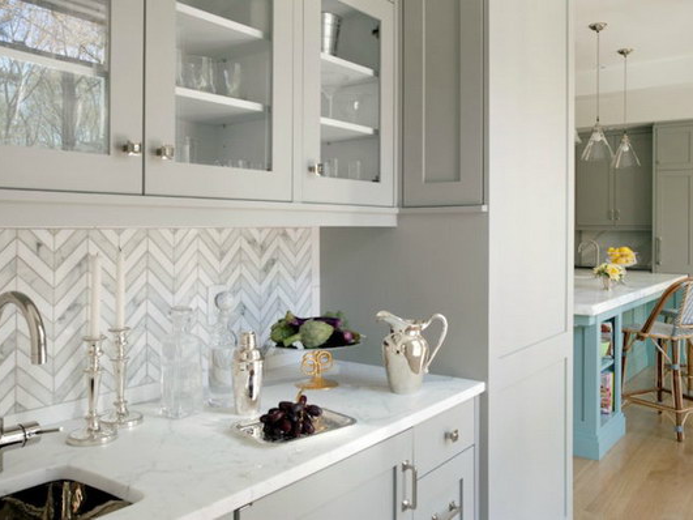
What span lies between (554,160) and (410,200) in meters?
0.61

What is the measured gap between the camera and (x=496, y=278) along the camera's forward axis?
1.96 m

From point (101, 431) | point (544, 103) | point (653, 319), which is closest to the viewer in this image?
point (101, 431)

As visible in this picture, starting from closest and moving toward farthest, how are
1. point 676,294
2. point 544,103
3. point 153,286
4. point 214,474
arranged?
1. point 214,474
2. point 153,286
3. point 544,103
4. point 676,294

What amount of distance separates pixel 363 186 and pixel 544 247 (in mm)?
743

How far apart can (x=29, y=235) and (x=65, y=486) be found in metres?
0.60

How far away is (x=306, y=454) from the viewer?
135 cm

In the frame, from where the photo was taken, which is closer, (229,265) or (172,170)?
(172,170)

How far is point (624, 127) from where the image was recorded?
23.1ft

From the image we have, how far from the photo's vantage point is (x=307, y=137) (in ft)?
5.77

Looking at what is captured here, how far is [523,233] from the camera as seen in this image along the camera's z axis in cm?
213

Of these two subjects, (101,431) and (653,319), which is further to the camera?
(653,319)

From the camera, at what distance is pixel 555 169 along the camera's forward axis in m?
2.33

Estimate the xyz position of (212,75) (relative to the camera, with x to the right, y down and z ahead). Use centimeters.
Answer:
(-32, -44, 153)

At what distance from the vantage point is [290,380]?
6.70ft

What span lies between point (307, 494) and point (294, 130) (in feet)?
3.04

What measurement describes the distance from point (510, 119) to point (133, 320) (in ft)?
4.27

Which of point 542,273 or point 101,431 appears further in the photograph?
point 542,273

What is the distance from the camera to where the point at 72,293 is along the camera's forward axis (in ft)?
5.37

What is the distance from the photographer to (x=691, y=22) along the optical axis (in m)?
4.91

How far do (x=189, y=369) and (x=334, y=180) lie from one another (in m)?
0.67

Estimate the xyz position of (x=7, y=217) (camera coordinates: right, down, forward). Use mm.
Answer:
(-614, -77, 1168)

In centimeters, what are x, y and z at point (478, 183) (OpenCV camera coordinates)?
(40, -23, 193)
